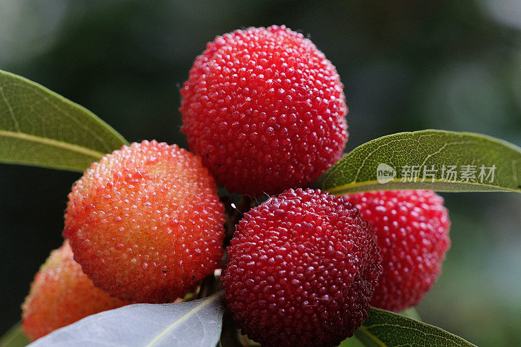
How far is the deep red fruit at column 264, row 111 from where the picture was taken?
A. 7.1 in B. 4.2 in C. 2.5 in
B
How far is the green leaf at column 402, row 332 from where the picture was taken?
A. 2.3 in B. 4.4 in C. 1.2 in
B
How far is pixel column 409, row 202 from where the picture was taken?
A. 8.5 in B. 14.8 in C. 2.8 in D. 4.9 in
D
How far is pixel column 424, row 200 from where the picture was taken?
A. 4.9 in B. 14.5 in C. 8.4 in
A
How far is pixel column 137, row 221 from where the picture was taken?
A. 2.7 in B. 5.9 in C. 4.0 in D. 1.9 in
C
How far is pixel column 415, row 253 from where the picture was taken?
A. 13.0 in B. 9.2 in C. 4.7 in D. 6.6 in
C
